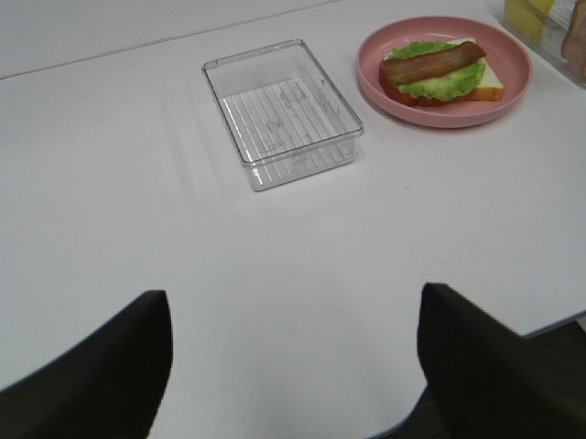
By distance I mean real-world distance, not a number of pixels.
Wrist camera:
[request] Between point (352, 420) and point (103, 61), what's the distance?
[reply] 57.3 cm.
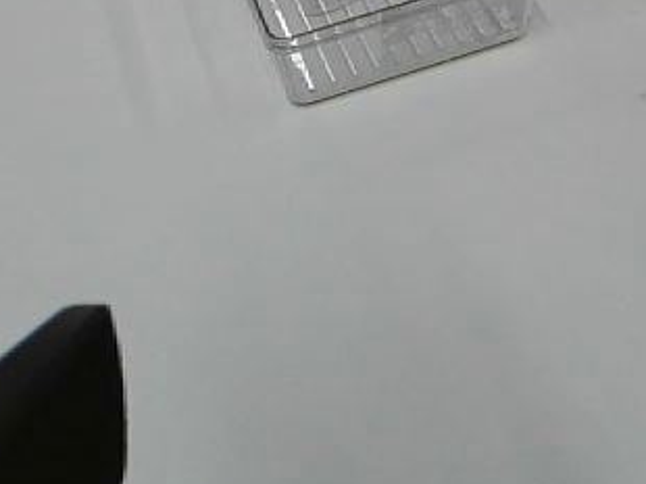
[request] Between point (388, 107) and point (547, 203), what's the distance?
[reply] 8.8 cm.
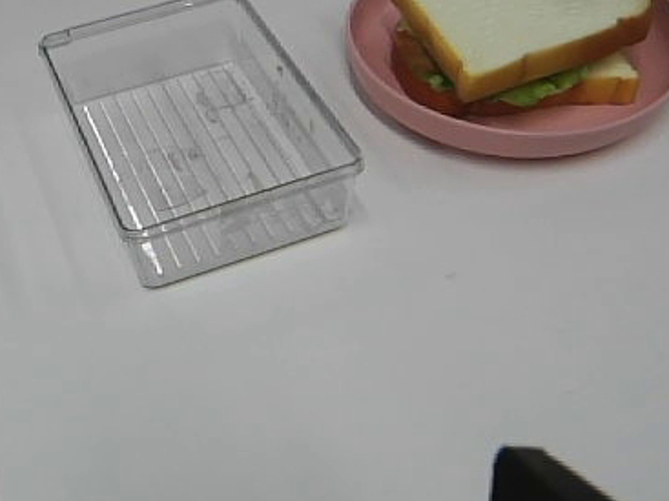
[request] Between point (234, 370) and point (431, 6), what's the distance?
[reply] 26.2 cm.
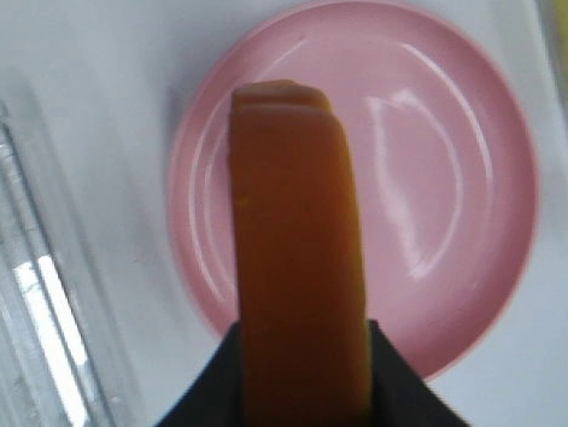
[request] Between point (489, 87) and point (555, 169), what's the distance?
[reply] 8.5 cm.
